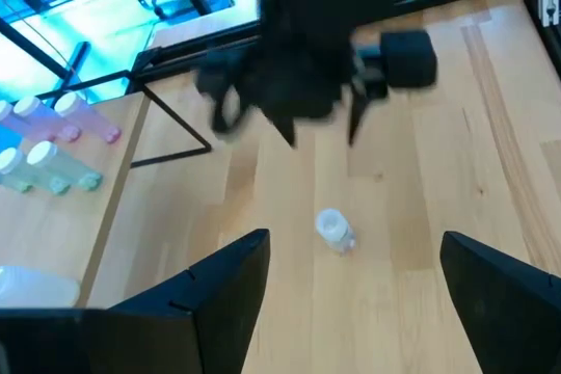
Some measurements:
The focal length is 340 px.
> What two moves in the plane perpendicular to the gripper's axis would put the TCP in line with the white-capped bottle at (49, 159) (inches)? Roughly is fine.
It's 11 in to the left and 1 in down.
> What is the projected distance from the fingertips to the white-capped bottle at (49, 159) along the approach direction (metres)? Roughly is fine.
0.22 m ahead.
